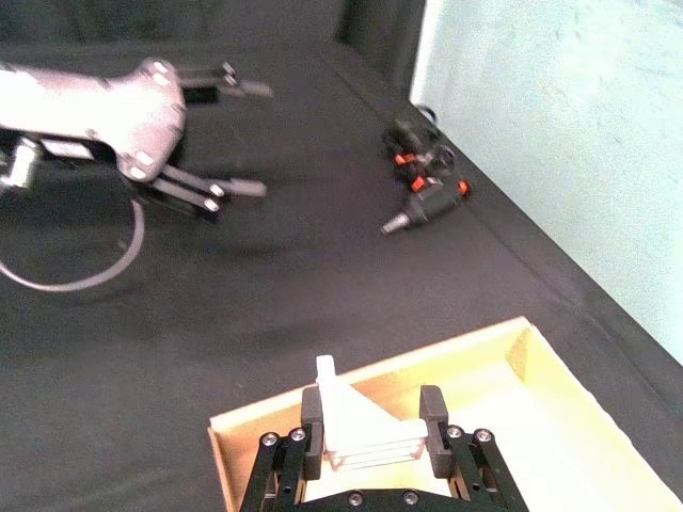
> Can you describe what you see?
My gripper has a white, partly triangular object between its fingers over a shallow light-coloured box, with another robot gripper and a black and orange item on a dark cloth-like surface beyond.
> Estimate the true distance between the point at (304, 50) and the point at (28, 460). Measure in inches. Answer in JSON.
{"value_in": 23.5}
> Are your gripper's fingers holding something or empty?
They are on either side of a white object and appear to be holding it.
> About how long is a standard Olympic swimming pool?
50 metres
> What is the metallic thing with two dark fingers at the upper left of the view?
Another robot arm's gripper
